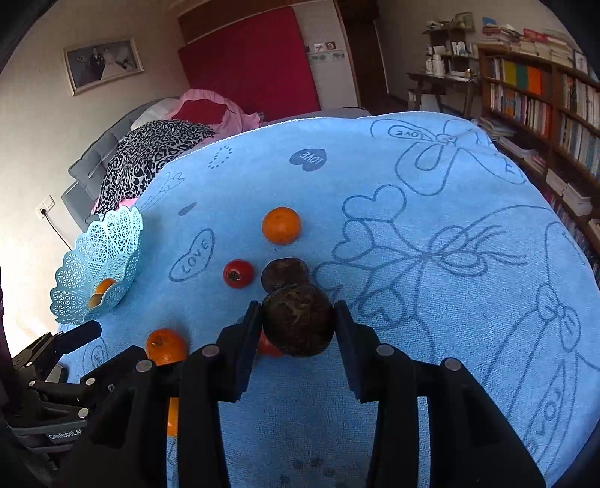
- Laying a cloth over one half of the frame, right or left, which half leaves the part of the pale teal lattice basket at pixel (107, 251) uncovered?
A) right B) left
- A
- Does the orange at pixel (282, 228) miss out on being the less distant of it and the dark brown fruit at pixel (299, 324) from the lens?
A) yes B) no
- A
